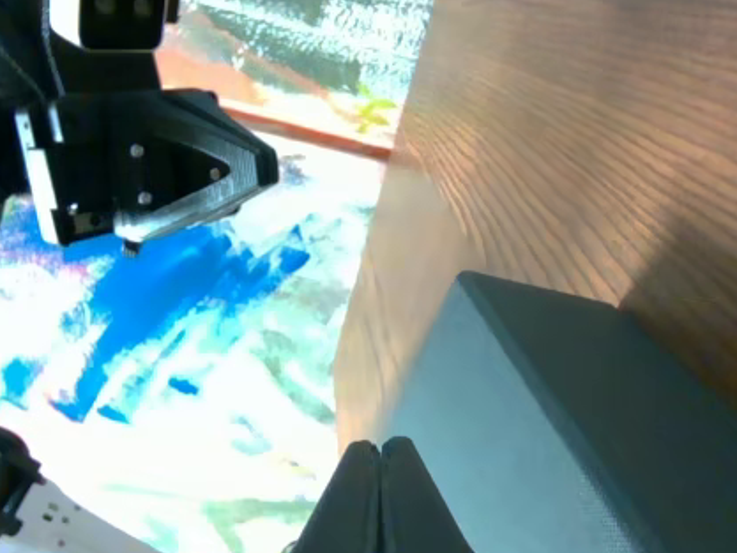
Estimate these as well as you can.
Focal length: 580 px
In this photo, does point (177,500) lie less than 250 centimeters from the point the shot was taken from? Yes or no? yes
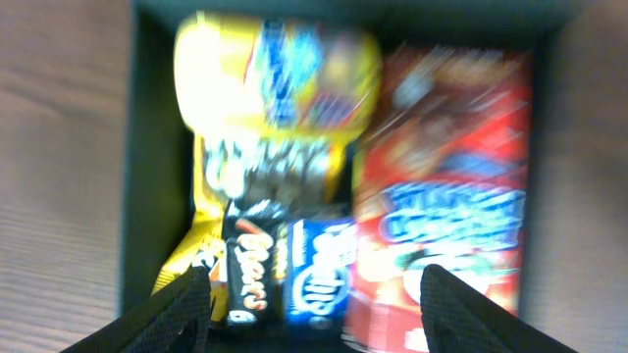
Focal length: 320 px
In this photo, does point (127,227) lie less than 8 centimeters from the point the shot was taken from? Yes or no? no
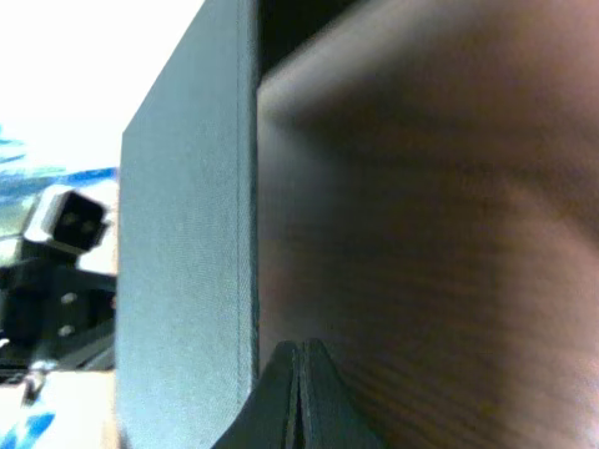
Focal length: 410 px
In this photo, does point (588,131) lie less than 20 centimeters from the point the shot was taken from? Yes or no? yes
